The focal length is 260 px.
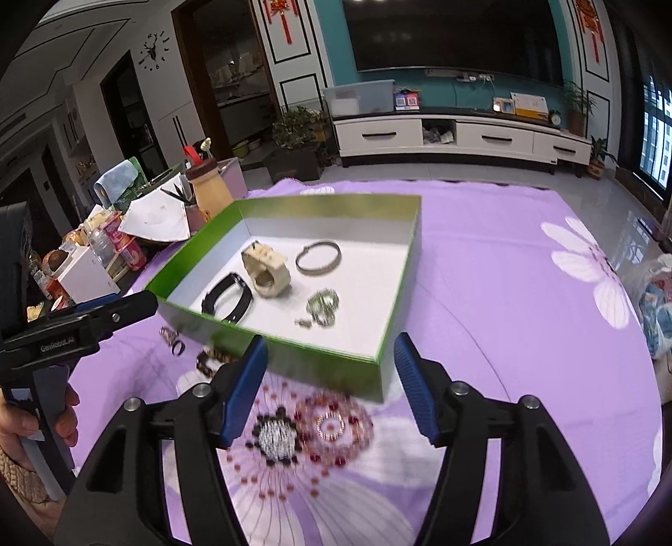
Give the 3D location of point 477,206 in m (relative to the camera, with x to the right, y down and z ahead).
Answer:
(0.236, -0.109, 0.364)

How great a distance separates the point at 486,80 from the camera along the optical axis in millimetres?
1251

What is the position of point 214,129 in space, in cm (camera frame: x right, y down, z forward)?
(-123.7, -150.9, 222.0)

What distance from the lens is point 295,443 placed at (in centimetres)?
17.0

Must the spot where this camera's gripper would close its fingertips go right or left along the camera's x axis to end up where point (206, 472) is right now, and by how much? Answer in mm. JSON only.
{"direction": "left", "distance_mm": 32}

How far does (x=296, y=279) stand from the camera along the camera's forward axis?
312mm

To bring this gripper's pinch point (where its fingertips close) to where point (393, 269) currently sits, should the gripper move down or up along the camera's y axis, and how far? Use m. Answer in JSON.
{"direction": "up", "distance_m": 0.040}

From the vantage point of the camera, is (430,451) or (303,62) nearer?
(430,451)

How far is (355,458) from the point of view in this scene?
0.502 feet

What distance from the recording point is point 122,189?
1.595 feet

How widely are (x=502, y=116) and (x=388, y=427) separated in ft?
6.326

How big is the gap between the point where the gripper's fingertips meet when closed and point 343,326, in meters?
0.120

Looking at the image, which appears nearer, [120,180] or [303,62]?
[120,180]

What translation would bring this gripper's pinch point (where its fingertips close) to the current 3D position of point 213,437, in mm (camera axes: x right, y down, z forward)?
(-36, 13, -69)

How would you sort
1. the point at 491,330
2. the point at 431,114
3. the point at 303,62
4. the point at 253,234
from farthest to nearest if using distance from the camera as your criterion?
the point at 303,62 → the point at 431,114 → the point at 253,234 → the point at 491,330

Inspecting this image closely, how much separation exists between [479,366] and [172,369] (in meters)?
0.315

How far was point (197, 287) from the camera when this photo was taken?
0.323m

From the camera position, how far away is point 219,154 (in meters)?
2.355

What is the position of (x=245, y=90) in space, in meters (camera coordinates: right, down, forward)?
(-1.375, -2.876, 3.167)

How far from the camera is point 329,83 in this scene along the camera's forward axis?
1.621 metres

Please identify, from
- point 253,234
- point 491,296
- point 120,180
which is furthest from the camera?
point 120,180

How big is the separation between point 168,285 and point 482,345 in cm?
35.4

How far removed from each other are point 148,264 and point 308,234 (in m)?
0.365

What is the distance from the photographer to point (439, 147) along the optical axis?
1.505 meters

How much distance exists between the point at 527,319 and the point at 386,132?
5.494ft

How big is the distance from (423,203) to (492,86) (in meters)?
1.868

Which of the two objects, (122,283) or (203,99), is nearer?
(122,283)
